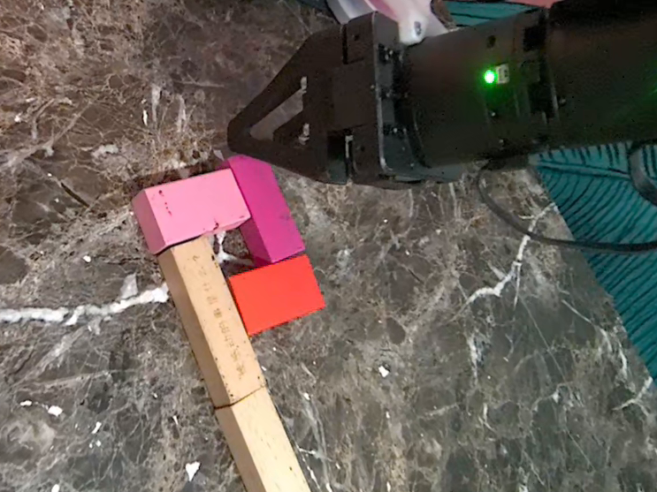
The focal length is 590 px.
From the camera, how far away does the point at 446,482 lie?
0.390m

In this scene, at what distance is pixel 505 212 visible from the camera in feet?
1.760

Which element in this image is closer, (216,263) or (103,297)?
(103,297)

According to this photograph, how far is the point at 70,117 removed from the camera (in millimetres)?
278

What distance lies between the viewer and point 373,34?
270 millimetres

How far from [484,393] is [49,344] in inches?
12.22

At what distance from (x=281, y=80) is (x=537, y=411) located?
1.024 ft

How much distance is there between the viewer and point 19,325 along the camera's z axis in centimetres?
22.7

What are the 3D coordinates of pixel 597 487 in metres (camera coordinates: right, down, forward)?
(0.186, 0.167, 0.508)

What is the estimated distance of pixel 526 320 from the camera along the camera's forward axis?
523 mm

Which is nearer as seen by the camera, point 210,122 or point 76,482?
point 76,482

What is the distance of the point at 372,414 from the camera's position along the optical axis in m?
0.364

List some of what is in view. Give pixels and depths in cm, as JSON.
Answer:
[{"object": "pink block", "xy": [187, 209], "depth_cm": 29.4}, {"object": "magenta block", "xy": [267, 209], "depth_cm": 33.5}, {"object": "red block", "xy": [275, 292], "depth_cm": 31.7}]

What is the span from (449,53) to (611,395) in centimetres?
39.5

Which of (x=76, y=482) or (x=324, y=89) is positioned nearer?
(x=76, y=482)

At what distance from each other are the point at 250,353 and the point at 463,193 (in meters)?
0.284

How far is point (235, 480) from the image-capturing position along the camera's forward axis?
28.1cm

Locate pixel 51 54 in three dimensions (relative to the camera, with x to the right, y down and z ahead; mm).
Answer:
(-142, -93, 281)
